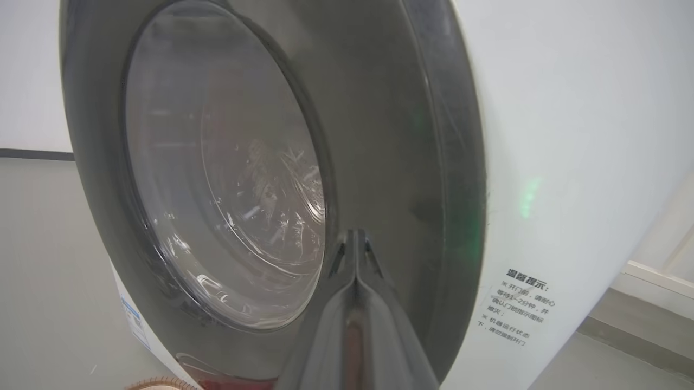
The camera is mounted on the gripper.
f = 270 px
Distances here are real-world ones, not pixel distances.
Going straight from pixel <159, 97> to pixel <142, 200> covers 4 inches.
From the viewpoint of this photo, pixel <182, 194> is 11 inches away.
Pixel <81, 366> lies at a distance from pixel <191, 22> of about 28 inches.
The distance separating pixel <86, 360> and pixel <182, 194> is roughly 21 inches.
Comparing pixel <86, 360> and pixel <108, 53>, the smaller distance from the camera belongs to pixel <108, 53>.
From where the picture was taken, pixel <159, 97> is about 9 inches away.
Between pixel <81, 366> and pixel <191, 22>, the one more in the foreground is pixel <191, 22>.
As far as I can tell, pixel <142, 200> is 11 inches from the camera.
